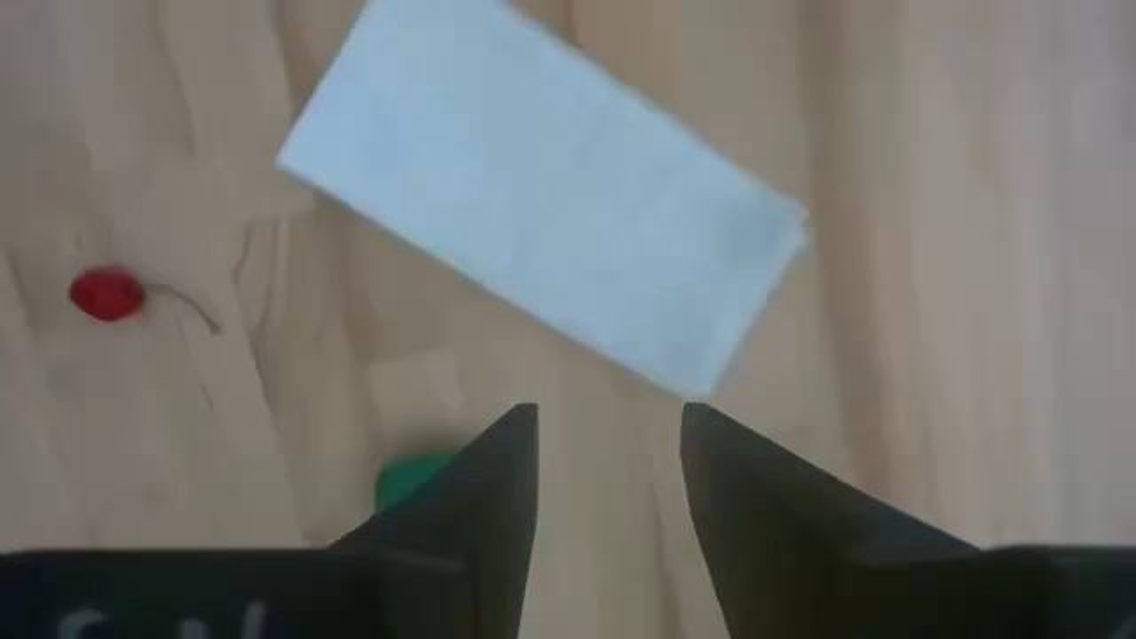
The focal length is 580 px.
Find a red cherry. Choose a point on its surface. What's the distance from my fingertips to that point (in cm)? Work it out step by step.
Where the fingertips would meet: at (620, 421), depth ≈ 10.9 cm
Red cherry: at (109, 293), depth ≈ 25.1 cm
Ahead = object depth − fingertip depth = 25.1 − 10.9 = 14.2 cm
Right of the fingertips ≈ -21.0 cm
Down from the fingertips ≈ -3.1 cm
Total distance = √(ahead² + right² + down²) = √(14.2² + (-21.0)² + (-3.1)²) = 25.5 cm
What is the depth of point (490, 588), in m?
0.07
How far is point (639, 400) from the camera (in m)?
0.30
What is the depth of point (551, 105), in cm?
26.7
